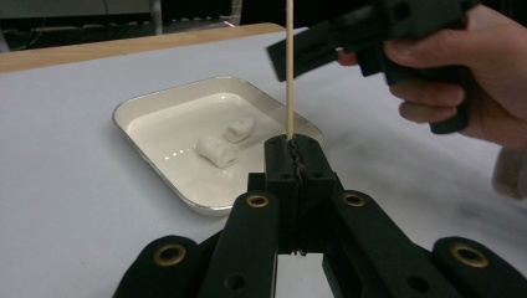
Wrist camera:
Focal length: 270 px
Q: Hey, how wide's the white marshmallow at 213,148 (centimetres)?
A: 2.0 centimetres
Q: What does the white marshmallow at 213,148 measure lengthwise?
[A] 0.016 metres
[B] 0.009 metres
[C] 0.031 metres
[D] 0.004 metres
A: C
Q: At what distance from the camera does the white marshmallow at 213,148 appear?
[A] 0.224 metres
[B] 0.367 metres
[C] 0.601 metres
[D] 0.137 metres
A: A
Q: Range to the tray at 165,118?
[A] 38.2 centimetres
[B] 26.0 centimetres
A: B
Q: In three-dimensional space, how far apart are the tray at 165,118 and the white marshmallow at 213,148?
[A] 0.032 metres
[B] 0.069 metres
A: B
